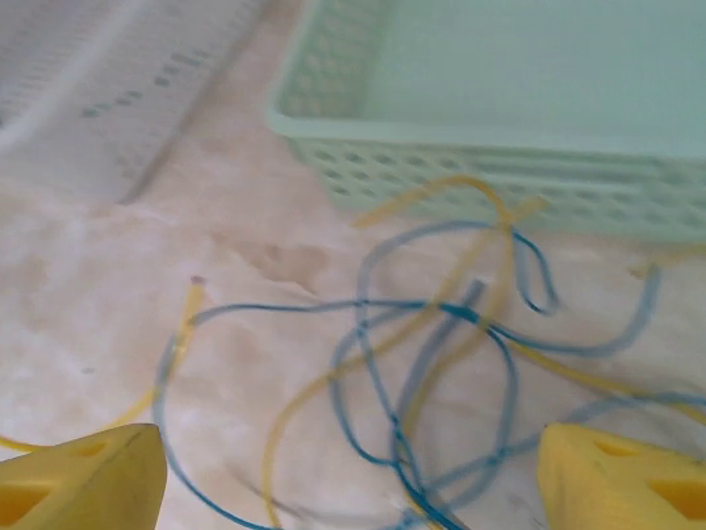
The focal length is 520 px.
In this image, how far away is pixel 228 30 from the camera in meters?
0.369

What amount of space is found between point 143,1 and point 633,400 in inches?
11.75

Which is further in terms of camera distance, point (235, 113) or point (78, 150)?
point (235, 113)

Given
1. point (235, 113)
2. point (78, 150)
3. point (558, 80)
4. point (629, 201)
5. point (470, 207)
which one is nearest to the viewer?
point (629, 201)

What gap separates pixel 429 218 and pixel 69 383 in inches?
8.46

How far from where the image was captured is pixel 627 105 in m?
0.284

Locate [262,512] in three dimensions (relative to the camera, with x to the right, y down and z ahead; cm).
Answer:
(-4.0, 10.8, 22.8)

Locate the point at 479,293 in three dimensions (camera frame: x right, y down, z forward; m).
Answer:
(0.062, 0.014, 0.254)

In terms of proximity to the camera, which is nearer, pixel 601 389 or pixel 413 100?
pixel 601 389

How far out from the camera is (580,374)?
22.6 cm

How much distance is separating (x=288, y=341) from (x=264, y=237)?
0.067 metres

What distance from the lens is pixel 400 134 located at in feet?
0.670

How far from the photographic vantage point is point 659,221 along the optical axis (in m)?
0.226

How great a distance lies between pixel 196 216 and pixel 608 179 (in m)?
0.227

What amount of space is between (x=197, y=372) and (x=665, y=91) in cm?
29.5

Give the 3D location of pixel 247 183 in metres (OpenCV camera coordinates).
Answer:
(-0.066, -0.051, 0.321)

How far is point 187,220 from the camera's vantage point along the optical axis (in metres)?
0.317

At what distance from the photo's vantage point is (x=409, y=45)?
34.4 cm

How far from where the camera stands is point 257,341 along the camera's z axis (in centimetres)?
26.8

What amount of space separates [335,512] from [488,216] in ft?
0.508

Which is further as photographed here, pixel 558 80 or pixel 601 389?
pixel 558 80

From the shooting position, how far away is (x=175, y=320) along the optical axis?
11.20 inches

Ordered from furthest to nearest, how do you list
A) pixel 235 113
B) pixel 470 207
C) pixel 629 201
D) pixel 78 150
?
pixel 235 113 > pixel 78 150 > pixel 470 207 > pixel 629 201
